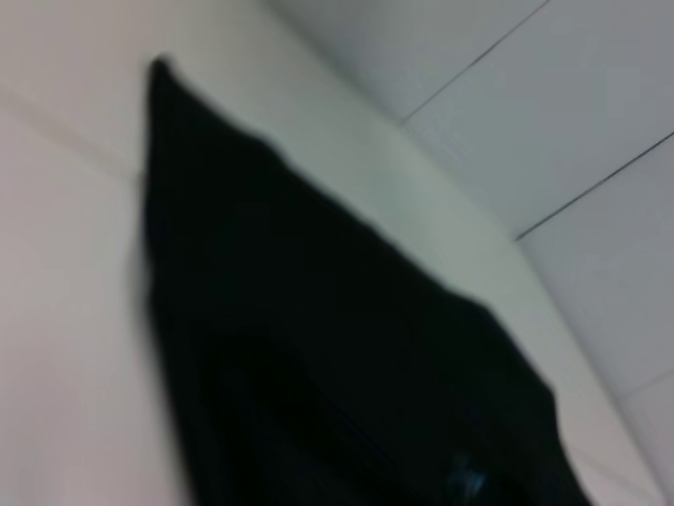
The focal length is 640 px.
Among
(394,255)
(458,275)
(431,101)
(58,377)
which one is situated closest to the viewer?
(58,377)

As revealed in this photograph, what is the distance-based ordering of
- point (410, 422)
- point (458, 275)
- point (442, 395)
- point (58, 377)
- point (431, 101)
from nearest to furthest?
point (58, 377), point (410, 422), point (442, 395), point (458, 275), point (431, 101)

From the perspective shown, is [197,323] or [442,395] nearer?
[197,323]

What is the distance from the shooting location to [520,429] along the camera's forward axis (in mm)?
587

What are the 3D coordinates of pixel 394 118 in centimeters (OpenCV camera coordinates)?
(10.5, -22.5, 104.3)

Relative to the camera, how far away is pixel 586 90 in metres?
1.060

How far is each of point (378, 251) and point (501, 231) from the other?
0.661m

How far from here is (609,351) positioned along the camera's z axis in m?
1.057

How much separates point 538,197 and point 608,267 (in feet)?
0.585

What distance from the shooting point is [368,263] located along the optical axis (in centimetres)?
54.9

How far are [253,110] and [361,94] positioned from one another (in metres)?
0.442

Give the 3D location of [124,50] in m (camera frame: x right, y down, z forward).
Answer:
(-0.140, -0.141, 0.441)

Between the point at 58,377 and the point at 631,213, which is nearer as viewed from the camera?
the point at 58,377

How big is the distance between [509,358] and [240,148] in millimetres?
386

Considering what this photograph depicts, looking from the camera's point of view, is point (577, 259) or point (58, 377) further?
point (577, 259)

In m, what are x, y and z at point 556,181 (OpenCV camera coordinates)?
(0.416, -0.138, 1.184)

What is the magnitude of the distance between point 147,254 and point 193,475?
0.114m

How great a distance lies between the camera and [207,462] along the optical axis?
0.845ft

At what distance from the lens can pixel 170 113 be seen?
432 mm

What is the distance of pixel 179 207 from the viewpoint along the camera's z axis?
1.200ft

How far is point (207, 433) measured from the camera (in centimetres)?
26.5

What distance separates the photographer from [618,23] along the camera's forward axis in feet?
3.245

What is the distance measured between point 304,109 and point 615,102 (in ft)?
2.135
